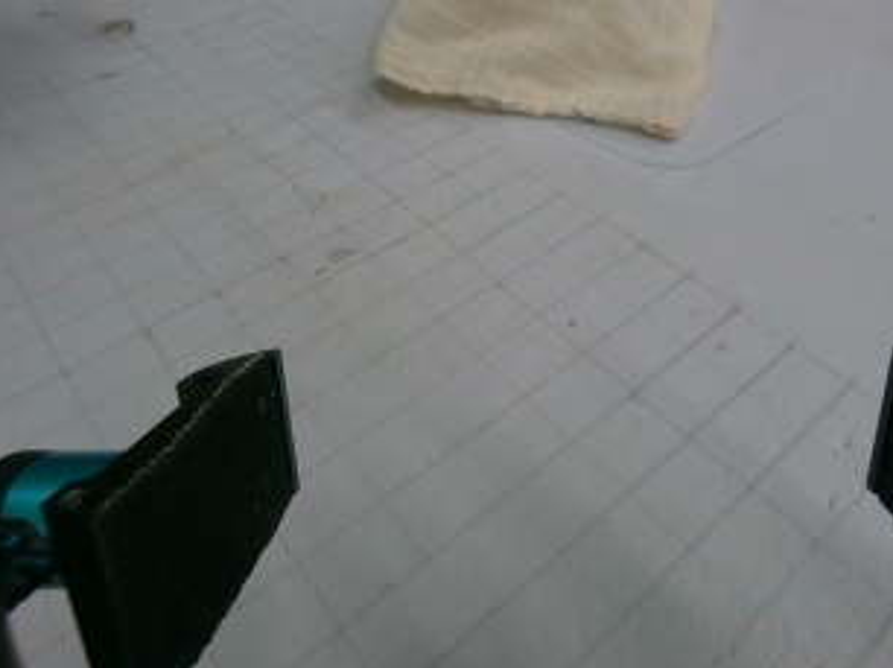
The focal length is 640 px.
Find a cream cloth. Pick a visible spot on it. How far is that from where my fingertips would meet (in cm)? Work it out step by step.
Where the fingertips would meet: pixel (563, 386), depth: about 11.2 cm
Cream cloth: pixel (596, 59), depth: about 27.8 cm
Ahead = object depth - fingertip depth = 27.8 - 11.2 = 16.6 cm
Right of the fingertips: about 2.8 cm
Down from the fingertips: about -13.4 cm
Straight-line distance = sqrt(ahead^2 + right^2 + down^2) = sqrt(16.6^2 + 2.8^2 + (-13.4)^2) = 21.5 cm
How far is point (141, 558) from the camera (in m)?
0.061
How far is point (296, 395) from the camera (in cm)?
17.8
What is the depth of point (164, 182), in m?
0.244
